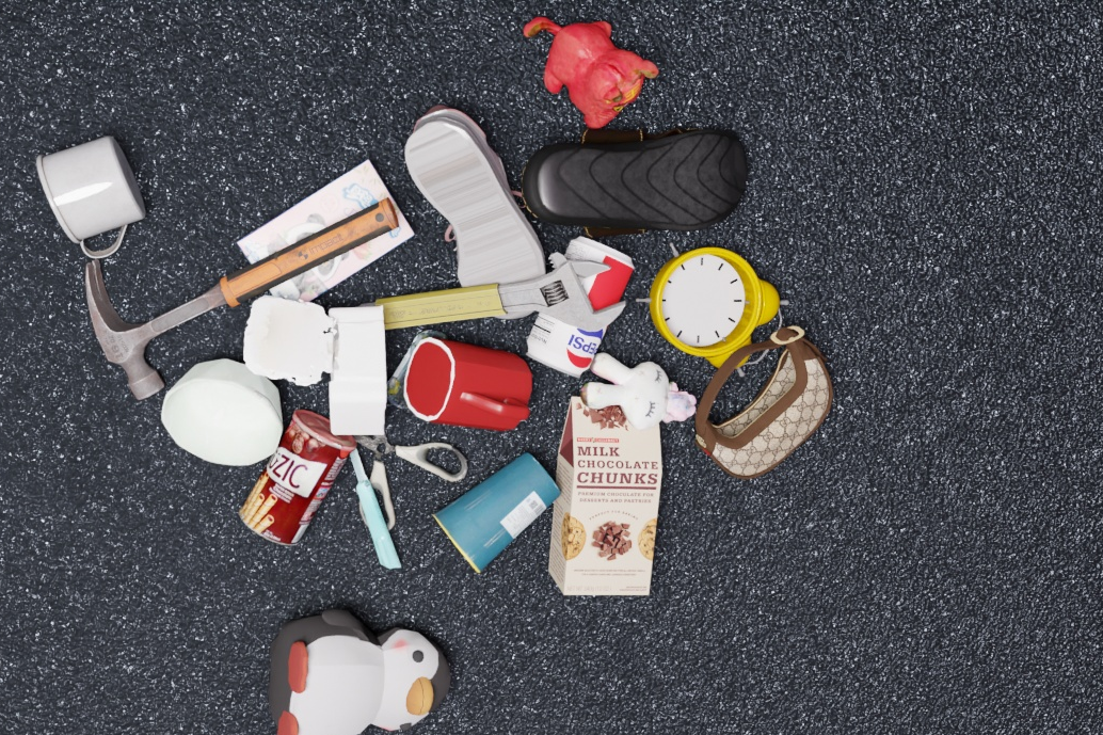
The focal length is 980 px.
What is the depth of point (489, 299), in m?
0.962
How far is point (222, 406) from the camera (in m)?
0.933
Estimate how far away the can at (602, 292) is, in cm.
100.6
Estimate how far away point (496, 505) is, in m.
0.997
